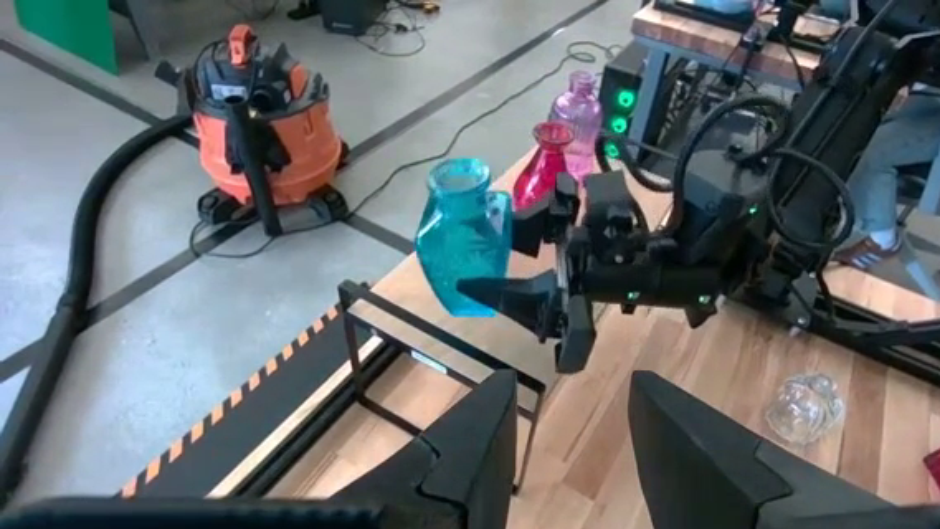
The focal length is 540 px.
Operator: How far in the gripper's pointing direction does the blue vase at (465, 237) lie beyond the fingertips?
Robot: 0.289 m
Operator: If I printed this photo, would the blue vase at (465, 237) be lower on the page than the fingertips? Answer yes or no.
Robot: no
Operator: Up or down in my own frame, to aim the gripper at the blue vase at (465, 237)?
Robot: down
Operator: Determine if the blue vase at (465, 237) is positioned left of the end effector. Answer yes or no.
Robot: yes
